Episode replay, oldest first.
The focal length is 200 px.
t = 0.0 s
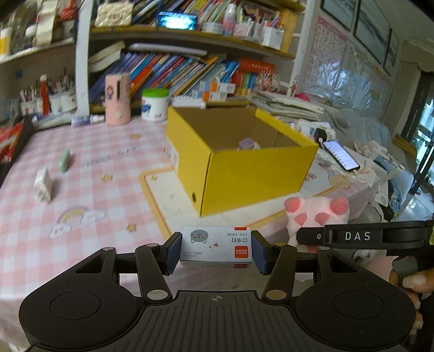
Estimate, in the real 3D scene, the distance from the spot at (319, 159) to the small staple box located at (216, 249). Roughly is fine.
About 60 cm.
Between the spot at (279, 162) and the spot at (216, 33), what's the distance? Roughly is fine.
About 62 cm.
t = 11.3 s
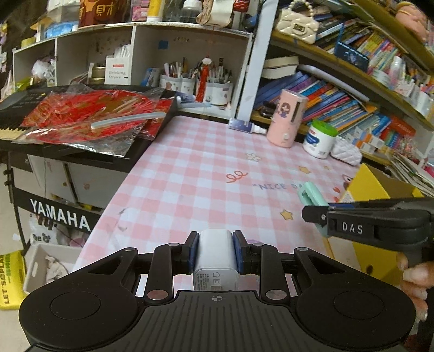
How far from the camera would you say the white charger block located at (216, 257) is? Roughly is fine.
About 11 cm.
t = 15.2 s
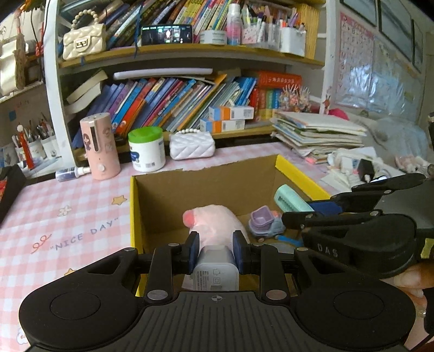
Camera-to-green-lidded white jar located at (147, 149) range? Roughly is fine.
About 47 cm.
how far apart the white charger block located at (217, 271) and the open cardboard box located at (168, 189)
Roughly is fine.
About 21 cm.
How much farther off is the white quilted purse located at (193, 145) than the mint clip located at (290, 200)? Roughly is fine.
About 34 cm.
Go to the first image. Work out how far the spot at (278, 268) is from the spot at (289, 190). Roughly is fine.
About 36 cm.
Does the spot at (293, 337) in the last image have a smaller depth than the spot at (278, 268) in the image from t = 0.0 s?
Yep.
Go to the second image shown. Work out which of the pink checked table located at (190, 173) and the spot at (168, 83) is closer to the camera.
The pink checked table located at (190, 173).
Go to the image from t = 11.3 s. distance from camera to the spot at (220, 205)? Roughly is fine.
About 34 cm.
